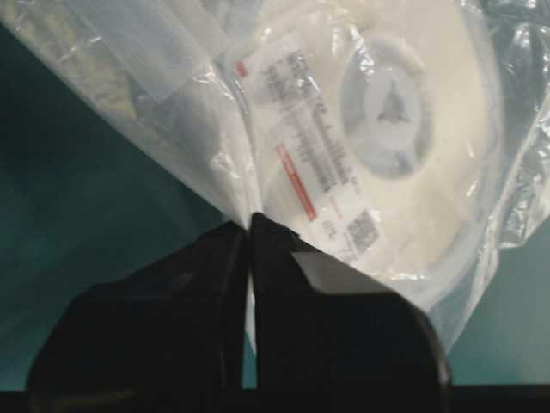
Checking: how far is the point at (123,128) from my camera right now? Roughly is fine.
7 in.

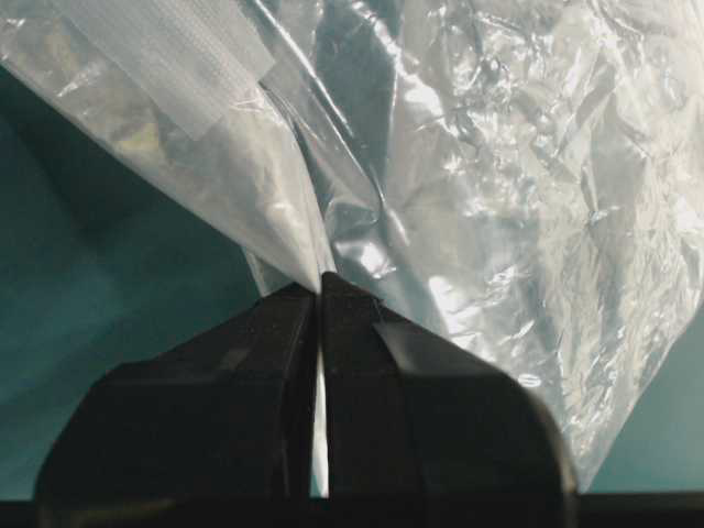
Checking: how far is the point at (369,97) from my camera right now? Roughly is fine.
7 in.

